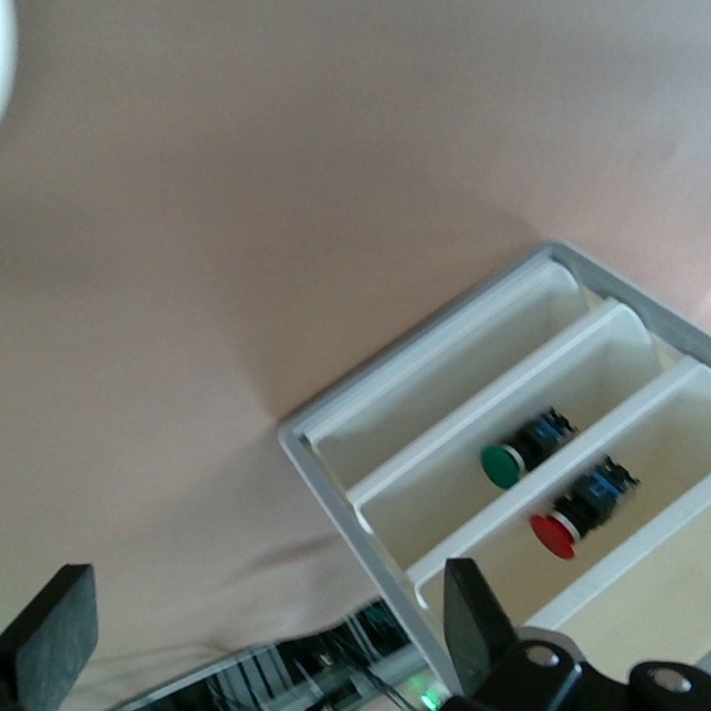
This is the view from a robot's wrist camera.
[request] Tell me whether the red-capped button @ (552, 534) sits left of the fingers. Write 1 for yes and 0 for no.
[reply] 0
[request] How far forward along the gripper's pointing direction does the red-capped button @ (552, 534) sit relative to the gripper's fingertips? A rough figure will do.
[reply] ~0.26 m
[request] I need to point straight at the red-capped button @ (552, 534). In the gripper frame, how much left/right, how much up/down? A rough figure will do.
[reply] 0.19 m right; 0.09 m down
